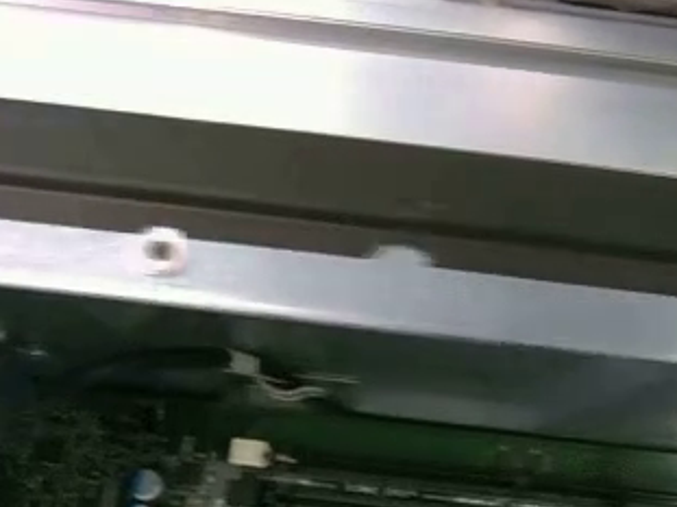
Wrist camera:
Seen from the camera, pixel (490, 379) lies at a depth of 18.7 cm.
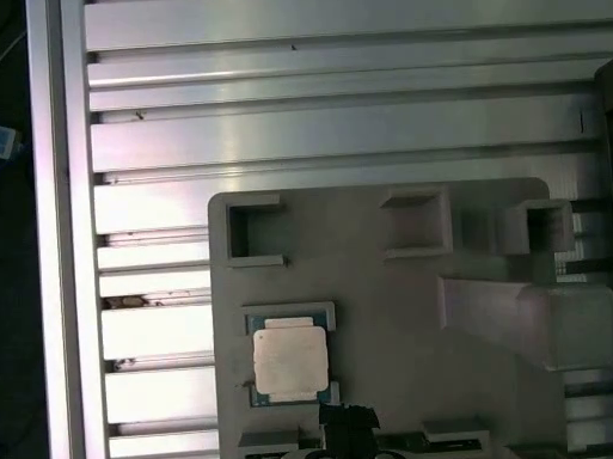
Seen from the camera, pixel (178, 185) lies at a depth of 30.3 cm.
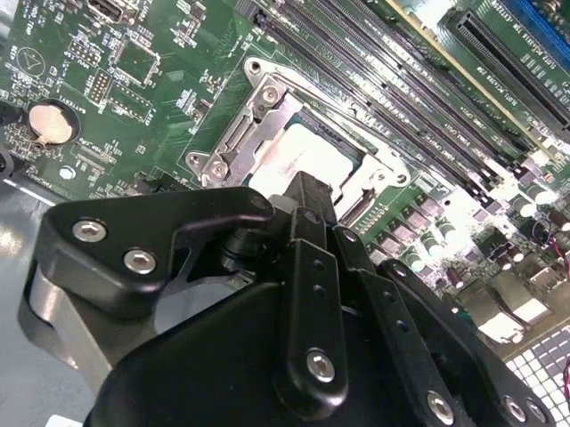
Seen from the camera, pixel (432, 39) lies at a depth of 15.6 cm.
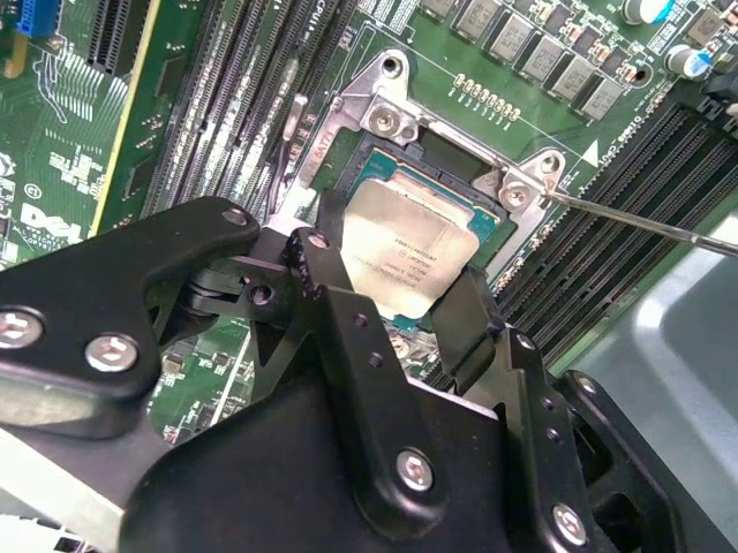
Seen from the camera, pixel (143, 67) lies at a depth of 9.7 cm.
